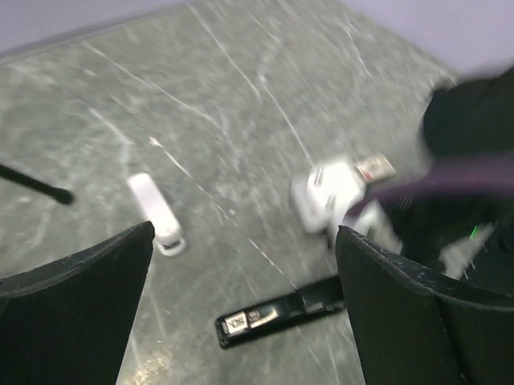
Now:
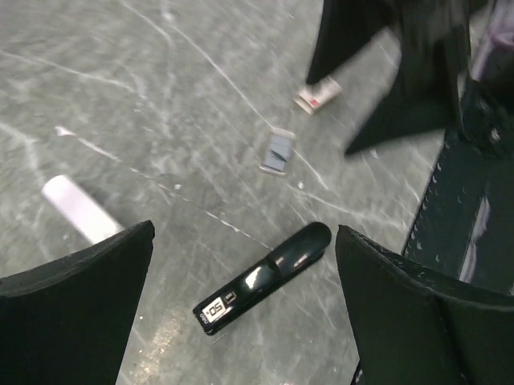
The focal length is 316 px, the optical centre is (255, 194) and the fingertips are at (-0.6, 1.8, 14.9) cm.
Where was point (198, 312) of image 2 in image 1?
[222, 321]
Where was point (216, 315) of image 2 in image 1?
[237, 328]
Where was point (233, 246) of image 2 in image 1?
[265, 276]
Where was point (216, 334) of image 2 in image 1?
[228, 350]
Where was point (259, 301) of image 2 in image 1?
[275, 331]
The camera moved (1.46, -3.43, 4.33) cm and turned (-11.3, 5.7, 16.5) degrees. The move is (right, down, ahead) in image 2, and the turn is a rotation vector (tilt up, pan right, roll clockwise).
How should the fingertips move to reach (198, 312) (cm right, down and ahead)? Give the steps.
Same point in image 1: (222, 321)
Lens distortion: small
Corrected for the turn = (222, 321) rotated by (11.3, -5.7, -16.5) degrees = (220, 263)
Disparity in y = 263 - 312 = -49 px
Pixels from centre = 263 - 194 = 69 px
Depth = (focal length * move down - pixels from centre * move ahead) / disparity = (316 * (-3.43) - 69 * 4.33) / (-49) = (-1083.88 - 298.77) / (-49) = -1382.65 / (-49) = 28.2 cm
Right of the camera = (x - centre x) * depth / focal length = (198 - 255) * 28.2 / 316 = -5.1 cm
Down from the camera = (y - centre y) * depth / focal length = (312 - 194) * 28.2 / 316 = 10.5 cm
From the fingertips = (right, down, depth) - fingertips = (-5.1, 10.5, 28.2) - (-0.6, 1.8, 14.9) = (-4.5, 8.7, 13.3) cm
Would closing now pinch that exact spot? no
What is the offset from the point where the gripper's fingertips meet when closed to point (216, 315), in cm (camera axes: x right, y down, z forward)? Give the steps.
Same point in image 1: (237, 328)
Lens distortion: small
Corrected for the turn = (237, 328) rotated by (11.3, -5.7, -16.5) degrees = (236, 264)
Disparity in y = 264 - 315 = -51 px
Pixels from centre = 264 - 194 = 70 px
Depth = (focal length * move down - pixels from centre * move ahead) / disparity = (316 * (-3.43) - 70 * 4.33) / (-51) = (-1083.88 - 303.1) / (-51) = -1386.98 / (-51) = 27.2 cm
Right of the camera = (x - centre x) * depth / focal length = (216 - 255) * 27.2 / 316 = -3.4 cm
Down from the camera = (y - centre y) * depth / focal length = (315 - 194) * 27.2 / 316 = 10.4 cm
From the fingertips = (right, down, depth) - fingertips = (-3.4, 10.4, 27.2) - (-0.6, 1.8, 14.9) = (-2.8, 8.6, 12.3) cm
Would closing now pinch that exact spot? no
